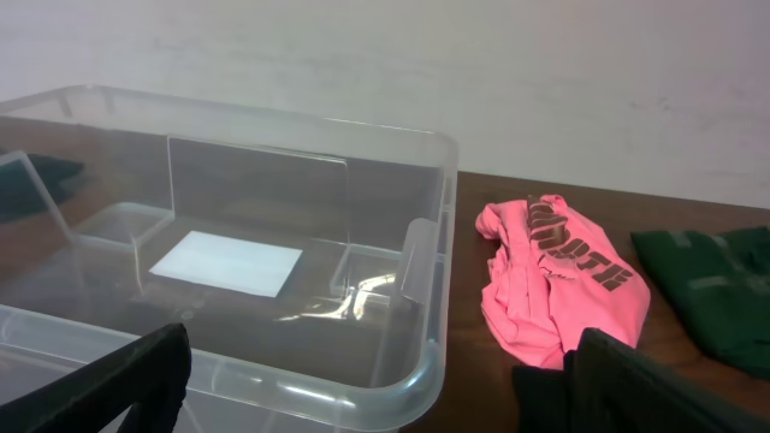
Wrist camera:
- If you guide a person facing the camera toward the pink garment at (566, 289) by clock directions, with 12 straight ahead, is it closer to 3 o'clock or 9 o'clock?
- 9 o'clock
- When the pink garment at (566, 289) is dragged toward the photo's centre, which side of it leads, left or right?
- left
